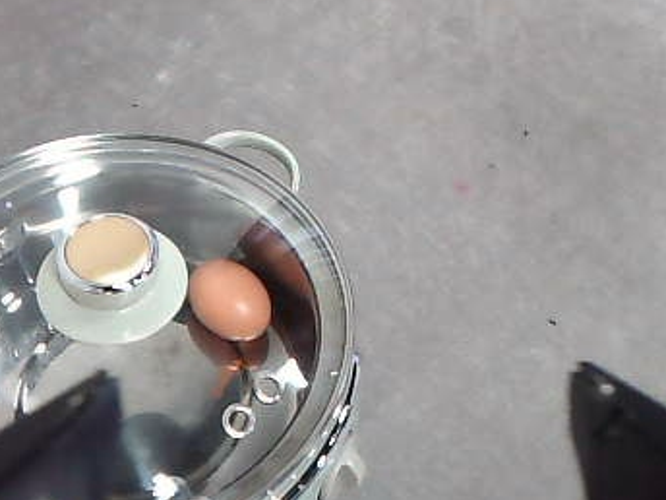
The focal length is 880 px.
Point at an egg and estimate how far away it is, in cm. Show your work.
Location: (227, 295)
Endpoints: (212, 329), (248, 269)
Apparent size = √((248 - 212)² + (329 - 269)²) = 70 px
Real size ≈ 4.2 cm
Distance from the camera = focal length · real size / apparent size = 880 · 4.2 / 70 = 52.8 cm
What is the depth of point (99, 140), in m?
0.52
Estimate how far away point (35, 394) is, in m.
0.55
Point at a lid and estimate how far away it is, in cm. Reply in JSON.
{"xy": [43, 276], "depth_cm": 42.9}
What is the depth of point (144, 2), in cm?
79.7
